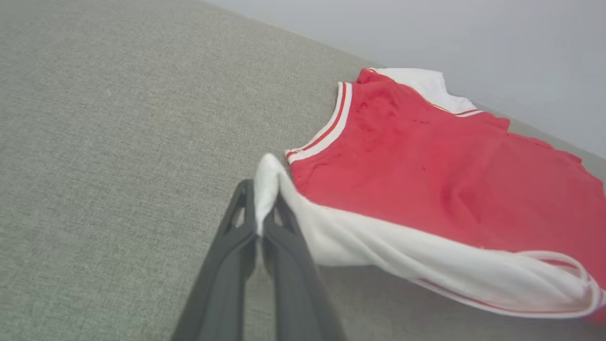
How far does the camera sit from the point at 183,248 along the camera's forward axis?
177mm

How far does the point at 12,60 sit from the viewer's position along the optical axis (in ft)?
0.710

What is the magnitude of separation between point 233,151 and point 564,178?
16.03 inches

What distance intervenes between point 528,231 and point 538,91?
520 mm

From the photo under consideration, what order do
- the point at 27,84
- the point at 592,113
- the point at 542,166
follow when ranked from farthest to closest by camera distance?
the point at 592,113
the point at 542,166
the point at 27,84

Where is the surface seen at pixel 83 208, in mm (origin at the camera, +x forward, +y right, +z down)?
(169, -135, 23)

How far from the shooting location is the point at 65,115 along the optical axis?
0.661 feet

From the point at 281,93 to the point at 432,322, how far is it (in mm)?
232

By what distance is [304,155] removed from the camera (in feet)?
0.825

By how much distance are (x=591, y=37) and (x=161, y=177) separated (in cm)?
79.0

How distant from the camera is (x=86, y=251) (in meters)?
0.157

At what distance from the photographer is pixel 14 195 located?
0.523ft

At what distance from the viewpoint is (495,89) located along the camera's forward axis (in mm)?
679

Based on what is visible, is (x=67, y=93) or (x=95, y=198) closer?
(x=95, y=198)

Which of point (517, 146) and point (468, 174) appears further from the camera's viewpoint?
point (517, 146)

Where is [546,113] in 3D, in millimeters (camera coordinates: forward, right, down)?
(711, 544, -128)

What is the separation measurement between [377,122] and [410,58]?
0.405 meters

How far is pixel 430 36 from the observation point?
608 mm

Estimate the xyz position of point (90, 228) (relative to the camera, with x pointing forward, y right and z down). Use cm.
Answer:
(16.4, -12.6, 3.5)

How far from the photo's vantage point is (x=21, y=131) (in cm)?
18.3

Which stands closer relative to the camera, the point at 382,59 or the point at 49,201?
the point at 49,201

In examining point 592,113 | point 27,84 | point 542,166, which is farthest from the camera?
point 592,113

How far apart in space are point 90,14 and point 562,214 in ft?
1.814
